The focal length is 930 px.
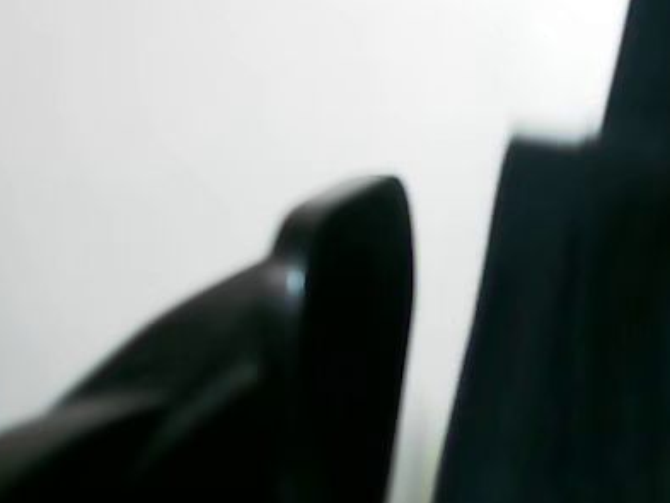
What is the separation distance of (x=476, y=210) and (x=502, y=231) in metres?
0.012

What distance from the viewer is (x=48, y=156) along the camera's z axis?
213 mm

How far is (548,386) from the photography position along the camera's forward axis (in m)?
0.151

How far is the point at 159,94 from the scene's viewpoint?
205 mm

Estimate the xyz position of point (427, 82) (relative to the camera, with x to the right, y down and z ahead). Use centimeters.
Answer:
(1.8, -3.2, 18.2)

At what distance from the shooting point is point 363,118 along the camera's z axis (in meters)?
0.186

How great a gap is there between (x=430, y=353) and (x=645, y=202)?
0.049m

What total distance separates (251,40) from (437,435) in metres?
0.087

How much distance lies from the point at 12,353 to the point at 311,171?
71 millimetres

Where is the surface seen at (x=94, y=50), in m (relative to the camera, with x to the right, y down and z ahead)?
(-0.046, -0.041, 0.212)

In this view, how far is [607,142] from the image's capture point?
0.155m

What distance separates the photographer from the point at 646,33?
157mm

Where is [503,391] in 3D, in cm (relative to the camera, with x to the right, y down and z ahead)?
(2.8, 2.4, 15.5)

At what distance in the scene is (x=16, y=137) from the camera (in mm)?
216

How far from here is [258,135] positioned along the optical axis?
0.195 m

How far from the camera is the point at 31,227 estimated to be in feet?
0.695

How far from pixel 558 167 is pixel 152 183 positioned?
0.276ft

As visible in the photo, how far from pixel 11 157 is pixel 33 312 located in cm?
3.3
